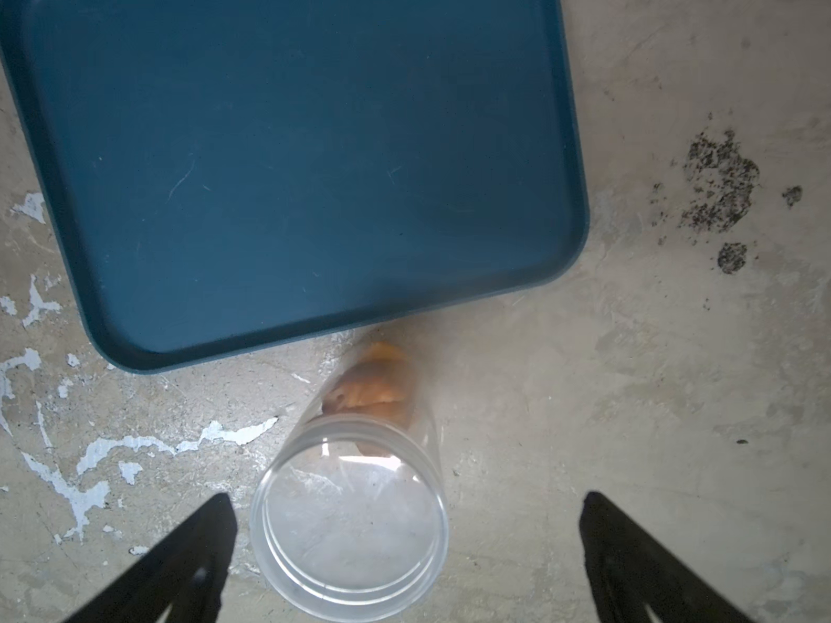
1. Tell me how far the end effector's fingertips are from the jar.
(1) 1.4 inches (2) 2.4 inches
1
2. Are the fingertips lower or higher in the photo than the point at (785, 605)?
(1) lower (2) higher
2
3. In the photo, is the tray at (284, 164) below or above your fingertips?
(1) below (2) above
2
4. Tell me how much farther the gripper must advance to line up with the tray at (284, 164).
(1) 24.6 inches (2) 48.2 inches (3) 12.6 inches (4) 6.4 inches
4
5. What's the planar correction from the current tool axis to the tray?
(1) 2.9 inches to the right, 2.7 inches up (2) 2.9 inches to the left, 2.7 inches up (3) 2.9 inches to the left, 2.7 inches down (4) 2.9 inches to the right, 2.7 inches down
2
